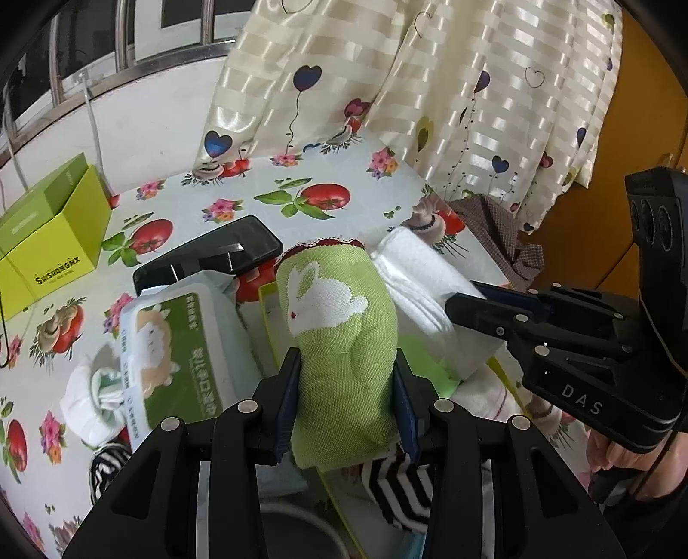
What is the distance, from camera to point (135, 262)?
0.243 metres

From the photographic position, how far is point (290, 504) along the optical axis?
120mm

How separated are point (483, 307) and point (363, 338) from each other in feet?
0.235

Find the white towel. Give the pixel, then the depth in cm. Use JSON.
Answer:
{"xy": [421, 279], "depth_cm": 15.7}

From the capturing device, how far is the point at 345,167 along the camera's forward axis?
1.275 feet

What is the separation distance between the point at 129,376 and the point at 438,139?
0.539 m

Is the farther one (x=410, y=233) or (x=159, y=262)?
(x=159, y=262)

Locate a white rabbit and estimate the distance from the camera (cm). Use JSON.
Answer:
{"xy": [340, 318], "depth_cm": 11.4}

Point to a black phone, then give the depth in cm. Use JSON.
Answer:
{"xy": [210, 258], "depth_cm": 24.7}

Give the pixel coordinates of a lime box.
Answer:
(47,232)

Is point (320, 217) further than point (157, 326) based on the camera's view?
Yes

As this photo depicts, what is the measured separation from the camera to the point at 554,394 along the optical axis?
0.071 metres

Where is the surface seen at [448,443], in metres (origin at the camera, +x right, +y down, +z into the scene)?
(0.030, 0.043, 0.060)

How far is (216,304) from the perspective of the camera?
0.154 metres

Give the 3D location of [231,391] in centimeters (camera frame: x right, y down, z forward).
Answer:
(-5.8, 5.4, 12.2)

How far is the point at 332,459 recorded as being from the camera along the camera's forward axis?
90 millimetres

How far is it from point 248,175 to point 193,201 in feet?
0.328

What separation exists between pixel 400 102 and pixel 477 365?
1.486 feet

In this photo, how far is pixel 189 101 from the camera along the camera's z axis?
274mm

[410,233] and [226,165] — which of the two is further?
[226,165]

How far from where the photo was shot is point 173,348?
4.97 inches
